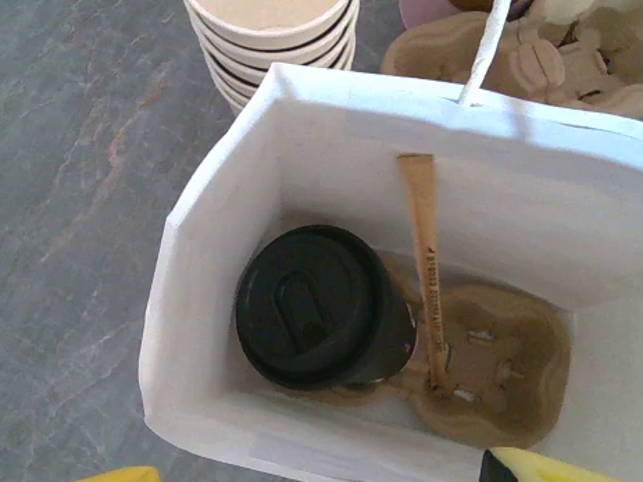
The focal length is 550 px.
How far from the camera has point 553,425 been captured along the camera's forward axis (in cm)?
35.1

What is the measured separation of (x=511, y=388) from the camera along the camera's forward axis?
0.390m

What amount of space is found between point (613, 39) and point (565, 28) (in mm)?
39

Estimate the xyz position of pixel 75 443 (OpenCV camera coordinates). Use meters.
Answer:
(-0.181, 0.149, 0.388)

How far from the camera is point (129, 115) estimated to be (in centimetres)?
44.3

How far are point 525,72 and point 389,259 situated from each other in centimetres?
15.6

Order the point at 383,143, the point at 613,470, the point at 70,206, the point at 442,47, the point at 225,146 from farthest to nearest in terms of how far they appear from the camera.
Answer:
1. the point at 70,206
2. the point at 442,47
3. the point at 613,470
4. the point at 383,143
5. the point at 225,146

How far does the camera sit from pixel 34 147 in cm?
43.4

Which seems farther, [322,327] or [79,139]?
[79,139]

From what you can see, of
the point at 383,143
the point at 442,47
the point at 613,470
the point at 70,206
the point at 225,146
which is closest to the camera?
the point at 225,146

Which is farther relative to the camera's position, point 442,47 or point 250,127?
point 442,47

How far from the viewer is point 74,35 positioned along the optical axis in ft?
1.496

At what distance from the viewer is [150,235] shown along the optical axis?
423mm

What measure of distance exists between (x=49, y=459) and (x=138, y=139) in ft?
0.826

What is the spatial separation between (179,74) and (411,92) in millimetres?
330

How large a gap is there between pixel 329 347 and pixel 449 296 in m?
0.147

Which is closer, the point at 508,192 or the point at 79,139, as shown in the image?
the point at 508,192

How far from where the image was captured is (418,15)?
44.1cm

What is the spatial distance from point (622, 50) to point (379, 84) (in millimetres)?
337

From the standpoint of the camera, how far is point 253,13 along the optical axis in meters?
0.250

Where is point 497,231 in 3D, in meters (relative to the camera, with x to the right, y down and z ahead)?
(0.089, -0.005, 0.278)

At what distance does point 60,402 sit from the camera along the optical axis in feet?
1.291

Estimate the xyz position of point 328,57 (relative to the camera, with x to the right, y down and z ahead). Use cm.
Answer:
(0.3, -9.3, 28.5)
